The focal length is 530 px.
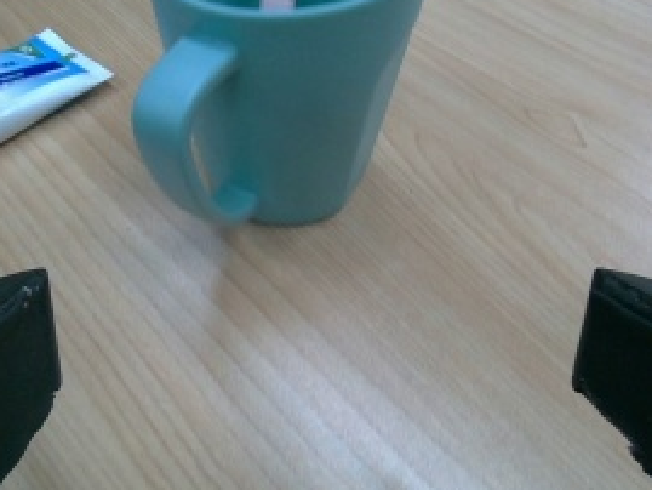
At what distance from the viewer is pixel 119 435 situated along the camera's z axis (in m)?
0.167

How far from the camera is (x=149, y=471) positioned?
0.531 feet

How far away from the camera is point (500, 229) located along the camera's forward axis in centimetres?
22.3

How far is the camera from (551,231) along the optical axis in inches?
8.80

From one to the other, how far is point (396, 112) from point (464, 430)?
14.9 centimetres

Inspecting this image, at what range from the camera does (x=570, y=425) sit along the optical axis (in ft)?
0.590

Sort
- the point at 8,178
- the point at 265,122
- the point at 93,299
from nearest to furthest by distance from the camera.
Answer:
1. the point at 265,122
2. the point at 93,299
3. the point at 8,178

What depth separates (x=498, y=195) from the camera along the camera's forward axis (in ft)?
0.763

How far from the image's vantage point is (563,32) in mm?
298

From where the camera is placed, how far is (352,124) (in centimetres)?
17.5

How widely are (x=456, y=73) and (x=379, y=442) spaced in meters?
0.189

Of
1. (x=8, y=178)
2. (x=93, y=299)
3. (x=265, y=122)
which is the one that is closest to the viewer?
(x=265, y=122)

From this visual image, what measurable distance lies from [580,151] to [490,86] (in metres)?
0.054

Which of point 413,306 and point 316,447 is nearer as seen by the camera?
point 316,447

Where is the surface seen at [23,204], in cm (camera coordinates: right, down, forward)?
(-13.2, -1.8, 21.7)

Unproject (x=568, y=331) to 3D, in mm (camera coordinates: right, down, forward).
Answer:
(86, 31, 199)

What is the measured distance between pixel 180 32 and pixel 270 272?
9.5 cm

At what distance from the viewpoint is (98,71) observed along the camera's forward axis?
10.06 inches

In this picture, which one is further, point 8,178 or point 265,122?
point 8,178

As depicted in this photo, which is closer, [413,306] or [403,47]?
[403,47]

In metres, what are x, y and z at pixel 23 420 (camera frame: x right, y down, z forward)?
(-0.042, 0.024, 0.068)

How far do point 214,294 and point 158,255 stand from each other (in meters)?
0.030

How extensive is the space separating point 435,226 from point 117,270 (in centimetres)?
12.9
